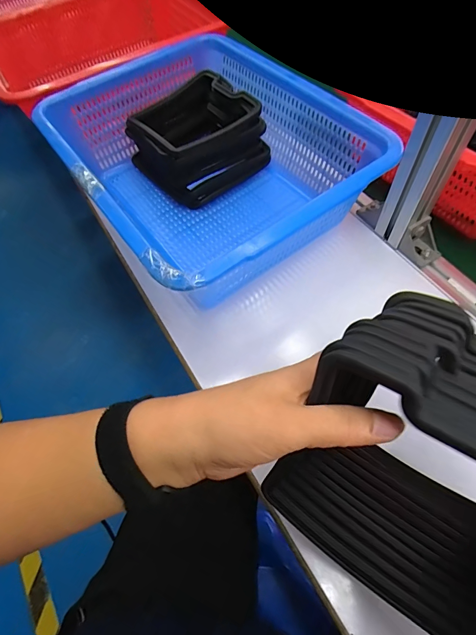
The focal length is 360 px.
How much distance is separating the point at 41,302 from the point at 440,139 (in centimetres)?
144.0

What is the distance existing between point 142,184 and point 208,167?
0.123m

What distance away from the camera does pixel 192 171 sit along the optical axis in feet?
1.585

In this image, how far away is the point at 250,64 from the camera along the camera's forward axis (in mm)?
493

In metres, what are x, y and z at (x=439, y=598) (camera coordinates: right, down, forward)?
(0.121, 0.169, 0.214)

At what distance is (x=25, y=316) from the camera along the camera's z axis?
4.372ft

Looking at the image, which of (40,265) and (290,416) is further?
(40,265)

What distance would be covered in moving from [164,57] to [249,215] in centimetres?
27.0

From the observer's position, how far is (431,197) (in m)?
0.400

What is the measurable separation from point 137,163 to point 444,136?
17.18 inches

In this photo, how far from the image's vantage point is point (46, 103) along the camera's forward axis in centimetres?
47.3

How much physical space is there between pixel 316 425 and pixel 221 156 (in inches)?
16.70

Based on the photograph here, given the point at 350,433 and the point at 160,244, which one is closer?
the point at 350,433

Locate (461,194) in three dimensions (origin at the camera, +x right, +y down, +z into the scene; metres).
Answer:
(0.264, -0.146, 0.421)

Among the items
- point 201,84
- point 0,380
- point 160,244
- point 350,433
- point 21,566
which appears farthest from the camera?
point 0,380

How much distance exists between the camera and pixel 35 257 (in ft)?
5.111

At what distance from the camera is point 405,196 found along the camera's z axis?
402 millimetres

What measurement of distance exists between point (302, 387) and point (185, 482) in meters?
0.094

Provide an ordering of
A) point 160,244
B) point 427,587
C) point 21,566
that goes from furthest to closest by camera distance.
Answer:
point 21,566 > point 160,244 > point 427,587

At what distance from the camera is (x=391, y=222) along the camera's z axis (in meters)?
0.441

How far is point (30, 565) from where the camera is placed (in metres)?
0.906

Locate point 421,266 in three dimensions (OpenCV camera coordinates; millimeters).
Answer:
(228, -63, 441)

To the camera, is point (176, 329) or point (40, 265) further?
point (40, 265)
